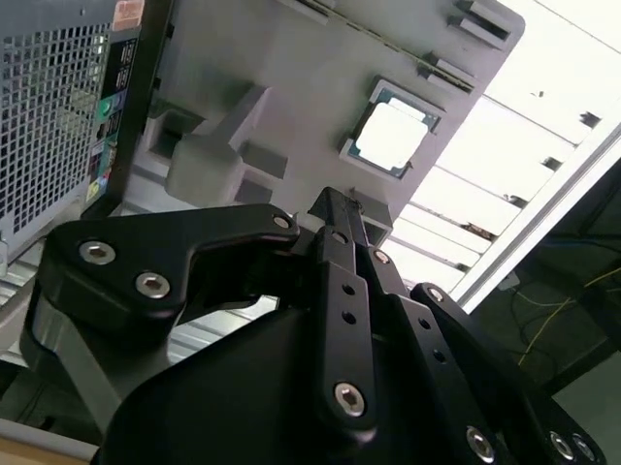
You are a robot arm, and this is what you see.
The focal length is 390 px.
> What depth does the camera see pixel (512, 210) at? Answer in centimetres. Answer in a sentence.
Pixel (512, 210) is at a depth of 33.5 centimetres.
> Quick one: depth of pixel (585, 329)? Answer in centimetres. Answer in a sentence.
The distance between the lens and pixel (585, 329) is 148.4 centimetres.
> Pixel (140, 174) is it farther from camera than pixel (253, 67)? True or false?
True.
> What's the depth of pixel (461, 406) in this frame? Answer in centimetres. Answer in a sentence.
Pixel (461, 406) is at a depth of 7.1 centimetres.
> Checking: how far is pixel (54, 185) from my camera right now? Answer in centimetres. Answer in a sentence.
Looking through the camera, pixel (54, 185) is about 23.3 centimetres away.
> Pixel (512, 210) to pixel (253, 67), how far? Answer in centimetres. Answer in a sentence.
A straight line from pixel (512, 210) to pixel (253, 67) would be 24.8 centimetres long.
